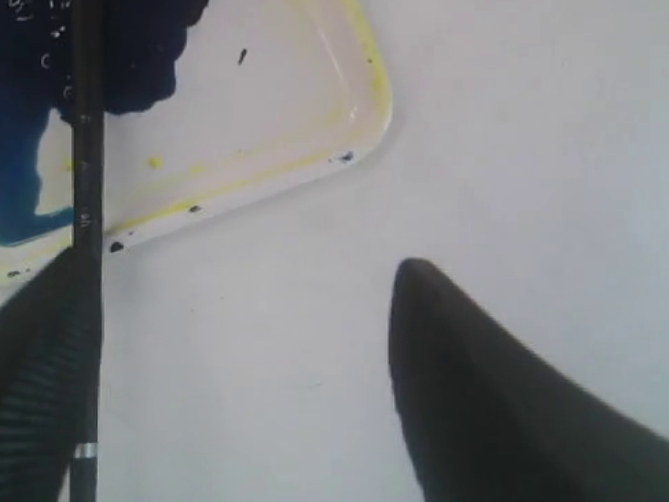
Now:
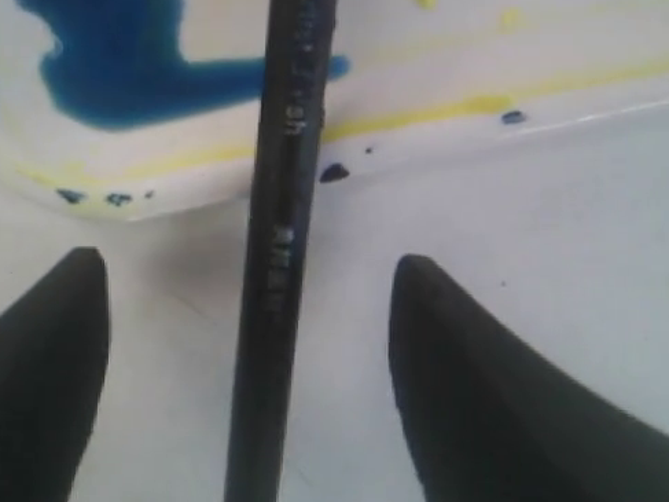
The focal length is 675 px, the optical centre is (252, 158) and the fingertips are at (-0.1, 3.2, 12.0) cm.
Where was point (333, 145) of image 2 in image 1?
[114, 233]
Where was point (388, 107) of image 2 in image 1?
[140, 214]
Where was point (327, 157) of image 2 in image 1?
[111, 239]
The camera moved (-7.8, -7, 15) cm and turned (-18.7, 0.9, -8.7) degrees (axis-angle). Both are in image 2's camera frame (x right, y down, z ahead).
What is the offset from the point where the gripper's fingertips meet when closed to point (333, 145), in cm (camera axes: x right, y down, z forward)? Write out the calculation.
Same point in image 1: (114, 233)
Lens distortion: small
With the camera's turn undone = (114, 233) rotated by (18.7, -0.9, 8.7) degrees = (107, -13)
Parallax in x = 107 - 333 = -226 px
Pixels from centre = 107 - 252 = -145 px
Depth = (focal length · move right - pixels from centre · move ahead) / parallax = (675 · (-7.8) - (-145) · 15) / (-226) = (-5265 - (-2175)) / (-226) = -3090 / (-226) = 13.7 cm
Right of the camera = (x - centre x) · depth / focal length = (333 - 252) · 13.7 / 675 = 1.6 cm
Down from the camera = (y - centre y) · depth / focal length = (145 - 158) · 13.7 / 675 = -0.3 cm
Offset = (right, down, depth) - fingertips = (1.6, -0.3, 13.7) - (-0.1, 3.2, 12.0) = (1.7, -3.5, 1.7) cm
Between the fingers? no
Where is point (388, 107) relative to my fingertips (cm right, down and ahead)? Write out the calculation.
Same point in image 1: (140, 214)
Lens distortion: small
With the camera's turn undone = (140, 214) rotated by (18.7, -0.9, 8.7) degrees = (135, -28)
Parallax in x = 135 - 388 = -253 px
Pixels from centre = 135 - 252 = -117 px
Depth = (focal length · move right - pixels from centre · move ahead) / parallax = (675 · (-7.8) - (-117) · 15) / (-253) = (-5265 - (-1755)) / (-253) = -3510 / (-253) = 13.9 cm
Right of the camera = (x - centre x) · depth / focal length = (388 - 252) · 13.9 / 675 = 2.8 cm
Down from the camera = (y - centre y) · depth / focal length = (107 - 158) · 13.9 / 675 = -1.1 cm
Offset = (right, down, depth) - fingertips = (2.8, -1.1, 13.9) - (-0.1, 3.2, 12.0) = (2.9, -4.3, 1.9) cm
Between the fingers? no
